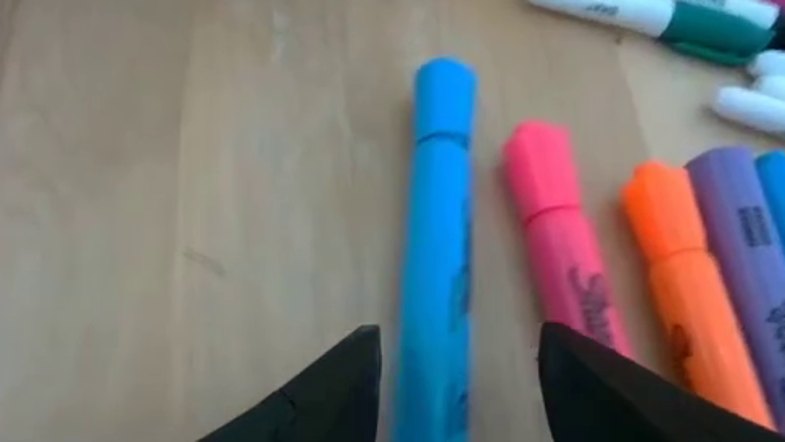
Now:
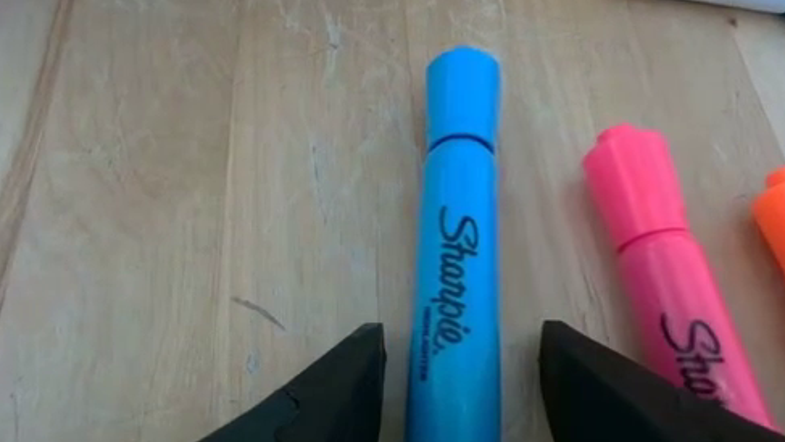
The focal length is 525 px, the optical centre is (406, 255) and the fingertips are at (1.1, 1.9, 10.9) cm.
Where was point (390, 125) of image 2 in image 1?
[330, 110]
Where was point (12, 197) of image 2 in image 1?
out of view
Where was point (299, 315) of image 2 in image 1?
[244, 264]
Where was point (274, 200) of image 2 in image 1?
[224, 168]
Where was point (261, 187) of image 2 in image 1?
[213, 157]
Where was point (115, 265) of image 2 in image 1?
[74, 219]
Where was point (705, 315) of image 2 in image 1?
[589, 274]
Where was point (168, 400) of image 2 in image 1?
[129, 342]
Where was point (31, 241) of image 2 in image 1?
out of view
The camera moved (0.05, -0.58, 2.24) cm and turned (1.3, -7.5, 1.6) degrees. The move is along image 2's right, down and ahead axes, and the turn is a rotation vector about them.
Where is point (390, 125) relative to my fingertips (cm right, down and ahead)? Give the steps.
Match in image 1: (330, 110)
Lens distortion: small
Corrected for the turn = (330, 110) rotated by (-1.3, 7.5, -1.6) degrees = (396, 125)
Disparity in x = 396 - 390 = 6 px, too small to triangulate
Estimated depth ≈ 13.4 cm
Right of the camera = (x - centre x) * depth / focal length = (390 - 406) * 13.4 / 525 = -0.4 cm
Down from the camera = (y - centre y) * depth / focal length = (125 - 255) * 13.4 / 525 = -3.3 cm
Offset = (right, down, depth) - fingertips = (-0.4, -3.3, 13.4) - (1.1, 1.9, 10.9) = (-1.5, -5.2, 2.5) cm
Would closing now pinch that exact spot? no
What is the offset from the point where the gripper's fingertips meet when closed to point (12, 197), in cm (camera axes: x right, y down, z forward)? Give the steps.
Match in image 1: out of view, so can't triangulate
Estimated depth ≈ 12.3 cm
Right of the camera ≈ -9.4 cm
Down from the camera ≈ -1.4 cm
Offset = (right, down, depth) - fingertips = (-9.4, -1.4, 12.3) - (1.1, 1.9, 10.9) = (-10.5, -3.3, 1.4) cm
Would closing now pinch that exact spot? no
